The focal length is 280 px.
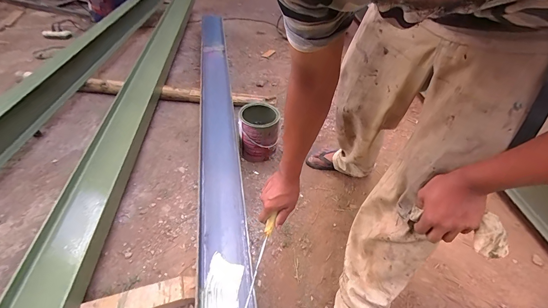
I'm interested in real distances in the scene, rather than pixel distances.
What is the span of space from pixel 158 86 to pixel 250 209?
0.87m

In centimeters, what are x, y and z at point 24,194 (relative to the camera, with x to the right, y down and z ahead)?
(-92.5, 14.8, 103.3)

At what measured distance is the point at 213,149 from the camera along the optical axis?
3.702 ft

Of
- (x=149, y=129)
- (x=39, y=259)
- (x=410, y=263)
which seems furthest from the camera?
(x=149, y=129)

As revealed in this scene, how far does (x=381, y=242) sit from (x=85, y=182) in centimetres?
96.9

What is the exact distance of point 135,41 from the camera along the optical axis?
2.17 meters

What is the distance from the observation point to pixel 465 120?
1.560ft

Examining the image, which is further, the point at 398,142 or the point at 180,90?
the point at 180,90

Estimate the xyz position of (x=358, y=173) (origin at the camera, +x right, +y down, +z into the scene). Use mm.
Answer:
(325, 74, 1067)

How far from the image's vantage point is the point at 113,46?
1.84 metres

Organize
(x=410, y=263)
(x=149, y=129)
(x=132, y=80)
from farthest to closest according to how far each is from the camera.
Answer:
(x=132, y=80)
(x=149, y=129)
(x=410, y=263)

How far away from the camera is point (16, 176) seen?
1092 mm

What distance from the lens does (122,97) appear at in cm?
133.3

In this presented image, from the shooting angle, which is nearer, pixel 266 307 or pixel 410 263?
pixel 410 263

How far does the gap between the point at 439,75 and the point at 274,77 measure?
4.465 ft

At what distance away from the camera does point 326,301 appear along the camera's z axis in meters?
0.81

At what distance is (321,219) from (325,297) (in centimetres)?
26.8

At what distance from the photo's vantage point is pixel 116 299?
2.460ft

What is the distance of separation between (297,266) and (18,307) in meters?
0.73

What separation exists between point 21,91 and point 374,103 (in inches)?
56.61

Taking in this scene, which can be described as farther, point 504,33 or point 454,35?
point 454,35

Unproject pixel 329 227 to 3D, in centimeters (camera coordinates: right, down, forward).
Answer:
(19.8, 26.1, 99.4)

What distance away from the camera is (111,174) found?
42.29 inches
